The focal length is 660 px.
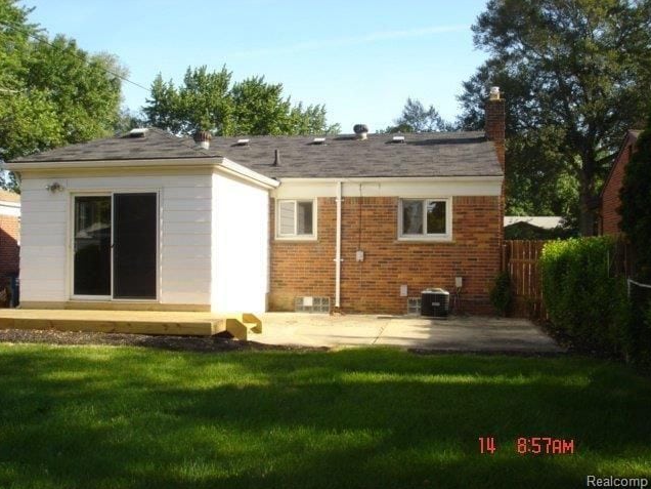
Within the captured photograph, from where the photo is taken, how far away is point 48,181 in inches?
475

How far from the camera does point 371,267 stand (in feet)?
49.2

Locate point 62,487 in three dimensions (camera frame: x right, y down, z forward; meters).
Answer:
(-1.53, 1.41, 3.85)

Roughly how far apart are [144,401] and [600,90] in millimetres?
35020

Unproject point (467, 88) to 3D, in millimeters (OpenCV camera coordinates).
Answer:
(8714, -9564, 40726)

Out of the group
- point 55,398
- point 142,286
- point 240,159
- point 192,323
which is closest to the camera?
point 55,398

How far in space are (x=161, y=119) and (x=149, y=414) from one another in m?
35.9

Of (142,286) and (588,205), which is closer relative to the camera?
(142,286)

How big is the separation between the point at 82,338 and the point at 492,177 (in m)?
8.93

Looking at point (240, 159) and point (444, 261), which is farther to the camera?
point (240, 159)

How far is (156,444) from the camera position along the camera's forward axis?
4632 mm

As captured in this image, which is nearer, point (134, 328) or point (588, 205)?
point (134, 328)

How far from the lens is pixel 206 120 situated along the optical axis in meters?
38.0

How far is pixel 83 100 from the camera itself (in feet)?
118

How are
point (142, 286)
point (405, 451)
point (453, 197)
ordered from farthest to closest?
1. point (453, 197)
2. point (142, 286)
3. point (405, 451)

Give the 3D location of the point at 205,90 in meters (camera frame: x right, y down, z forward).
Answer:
(-7.13, -9.10, 39.26)

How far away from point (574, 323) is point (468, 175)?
5270mm

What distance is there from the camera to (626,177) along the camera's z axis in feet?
25.2

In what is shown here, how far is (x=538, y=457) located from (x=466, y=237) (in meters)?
10.5

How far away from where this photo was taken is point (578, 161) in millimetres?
39848

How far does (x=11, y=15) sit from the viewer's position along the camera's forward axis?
2501cm

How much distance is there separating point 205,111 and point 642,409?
35.3 meters

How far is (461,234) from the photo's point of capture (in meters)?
14.6
